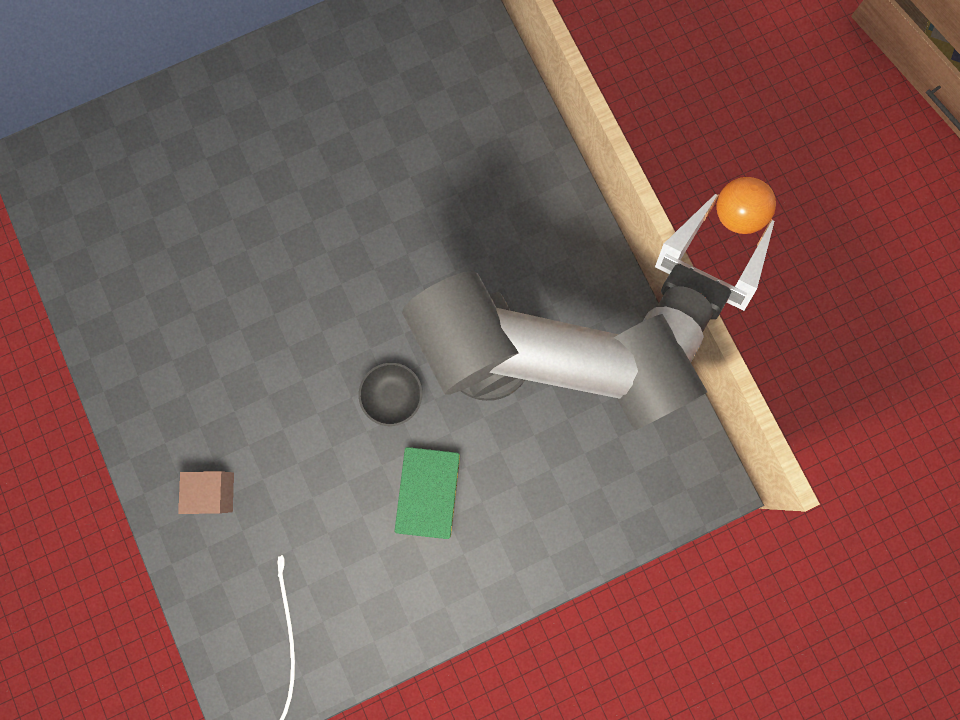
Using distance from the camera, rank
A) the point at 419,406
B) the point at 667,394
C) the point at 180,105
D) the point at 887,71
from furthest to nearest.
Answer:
the point at 887,71, the point at 180,105, the point at 419,406, the point at 667,394

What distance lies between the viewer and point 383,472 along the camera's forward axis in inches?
42.37

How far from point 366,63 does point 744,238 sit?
1108mm

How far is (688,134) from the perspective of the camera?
196.7 centimetres

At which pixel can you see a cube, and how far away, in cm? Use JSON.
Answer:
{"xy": [206, 492], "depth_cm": 102.1}

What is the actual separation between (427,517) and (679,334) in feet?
1.314

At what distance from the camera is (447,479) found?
1.046 m

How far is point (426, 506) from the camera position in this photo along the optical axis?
1.041 m

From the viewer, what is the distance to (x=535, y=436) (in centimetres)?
108.3

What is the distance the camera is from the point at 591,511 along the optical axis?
106.6 cm

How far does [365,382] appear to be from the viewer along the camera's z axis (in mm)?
1075

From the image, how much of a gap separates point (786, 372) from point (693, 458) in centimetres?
90.8

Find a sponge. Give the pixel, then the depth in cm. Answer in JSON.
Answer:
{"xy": [427, 493], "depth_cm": 104.3}

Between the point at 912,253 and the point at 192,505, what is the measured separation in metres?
1.720

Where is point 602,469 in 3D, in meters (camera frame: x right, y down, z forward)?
(0.165, 0.147, 1.075)

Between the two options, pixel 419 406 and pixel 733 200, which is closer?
pixel 733 200

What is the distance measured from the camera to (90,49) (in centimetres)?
107.2

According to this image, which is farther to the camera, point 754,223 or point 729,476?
point 729,476

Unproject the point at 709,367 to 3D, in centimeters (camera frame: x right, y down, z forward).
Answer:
(30.5, 1.0, 106.2)
